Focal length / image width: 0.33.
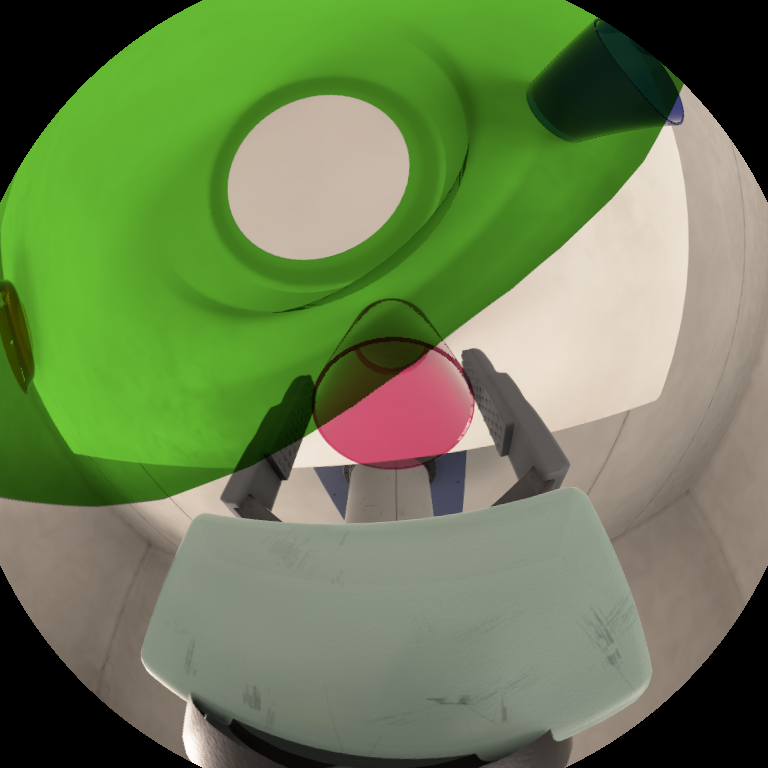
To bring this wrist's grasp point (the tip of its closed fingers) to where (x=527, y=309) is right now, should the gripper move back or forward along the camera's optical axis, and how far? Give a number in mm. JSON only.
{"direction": "forward", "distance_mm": 28}

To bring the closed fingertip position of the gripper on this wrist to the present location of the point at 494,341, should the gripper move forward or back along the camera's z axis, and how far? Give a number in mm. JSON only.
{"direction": "forward", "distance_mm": 43}

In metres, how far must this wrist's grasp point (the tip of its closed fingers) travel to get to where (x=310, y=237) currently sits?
0.10

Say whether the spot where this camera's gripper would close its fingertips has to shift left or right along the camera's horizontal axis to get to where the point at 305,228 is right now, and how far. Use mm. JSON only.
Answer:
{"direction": "left", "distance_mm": 52}

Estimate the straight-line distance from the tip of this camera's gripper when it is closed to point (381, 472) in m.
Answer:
0.33

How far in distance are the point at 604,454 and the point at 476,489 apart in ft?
2.23

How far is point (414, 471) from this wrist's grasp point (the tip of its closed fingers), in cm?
34.9

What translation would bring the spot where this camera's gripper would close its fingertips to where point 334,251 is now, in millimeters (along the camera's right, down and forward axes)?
(-33, -80, 13)

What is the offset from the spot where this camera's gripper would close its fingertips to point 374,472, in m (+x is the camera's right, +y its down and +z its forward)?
(-0.018, 0.159, 0.293)

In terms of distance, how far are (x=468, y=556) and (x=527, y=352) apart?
0.617 ft

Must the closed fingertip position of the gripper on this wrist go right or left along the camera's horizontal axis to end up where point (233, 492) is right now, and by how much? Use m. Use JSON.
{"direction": "left", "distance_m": 0.050}

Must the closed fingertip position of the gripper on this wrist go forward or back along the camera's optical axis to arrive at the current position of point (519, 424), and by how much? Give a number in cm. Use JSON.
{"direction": "back", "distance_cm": 6.3}

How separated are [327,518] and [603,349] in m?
1.21

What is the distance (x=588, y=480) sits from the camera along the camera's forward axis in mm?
960

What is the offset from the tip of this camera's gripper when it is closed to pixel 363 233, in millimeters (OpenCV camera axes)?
(-14, -90, 7)

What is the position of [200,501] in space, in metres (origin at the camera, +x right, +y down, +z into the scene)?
(-1.083, 0.694, 1.127)

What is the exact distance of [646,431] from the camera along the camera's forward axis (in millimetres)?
801

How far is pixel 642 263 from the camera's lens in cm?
12.7

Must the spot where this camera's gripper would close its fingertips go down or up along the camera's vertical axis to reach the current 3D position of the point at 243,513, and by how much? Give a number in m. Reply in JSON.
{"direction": "down", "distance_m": 0.044}

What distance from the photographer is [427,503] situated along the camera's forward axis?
399 mm
